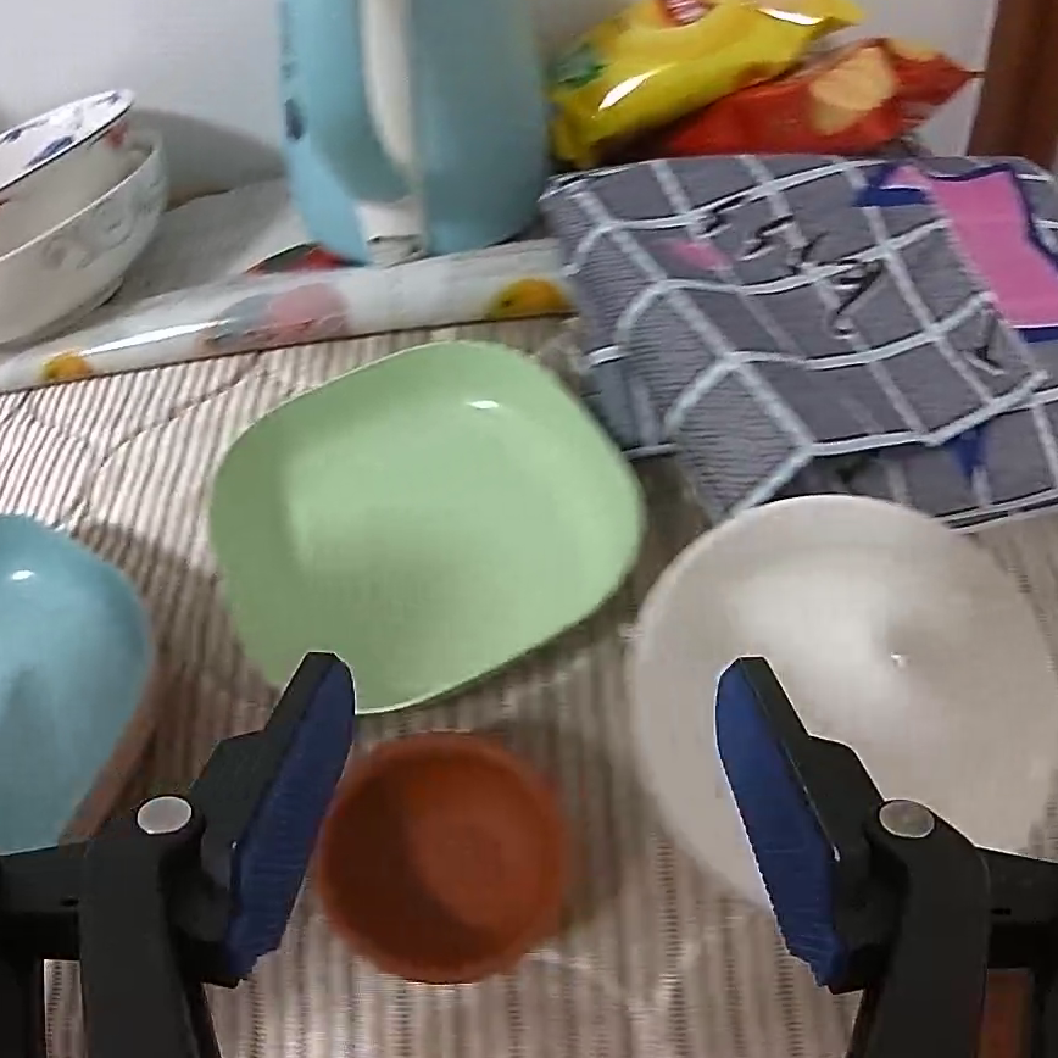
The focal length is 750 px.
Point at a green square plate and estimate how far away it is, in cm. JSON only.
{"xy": [424, 513], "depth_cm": 28.5}
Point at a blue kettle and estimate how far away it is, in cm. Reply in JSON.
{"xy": [400, 62], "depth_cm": 28.9}
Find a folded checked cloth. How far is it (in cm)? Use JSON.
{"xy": [863, 330], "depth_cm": 27.9}
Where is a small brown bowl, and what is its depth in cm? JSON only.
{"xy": [443, 850], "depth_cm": 20.0}
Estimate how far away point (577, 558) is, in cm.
25.6
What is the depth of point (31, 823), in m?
0.203
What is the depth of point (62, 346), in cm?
33.8
